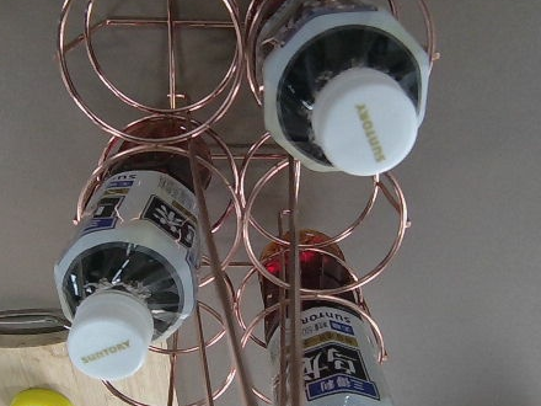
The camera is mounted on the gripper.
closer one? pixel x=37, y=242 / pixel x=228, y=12 pixel x=228, y=12
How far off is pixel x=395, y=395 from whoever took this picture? about 54.4 centimetres
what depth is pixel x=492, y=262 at about 47.1 centimetres
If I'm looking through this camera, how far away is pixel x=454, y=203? about 44.2 centimetres
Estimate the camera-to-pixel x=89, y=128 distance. about 39.1 centimetres
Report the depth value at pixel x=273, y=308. about 38.9 centimetres
